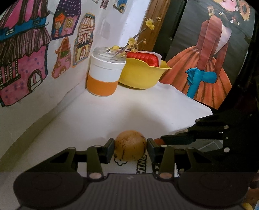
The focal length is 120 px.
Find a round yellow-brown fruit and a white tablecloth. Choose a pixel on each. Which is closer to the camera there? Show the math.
Round yellow-brown fruit: pixel (130, 149), depth ~ 14.5 cm
White tablecloth: pixel (146, 105), depth ~ 32.1 cm
Compare the depths: 14.5 < 32.1
Closer: round yellow-brown fruit
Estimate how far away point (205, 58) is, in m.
0.613
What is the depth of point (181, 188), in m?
0.045
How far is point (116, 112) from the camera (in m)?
0.258
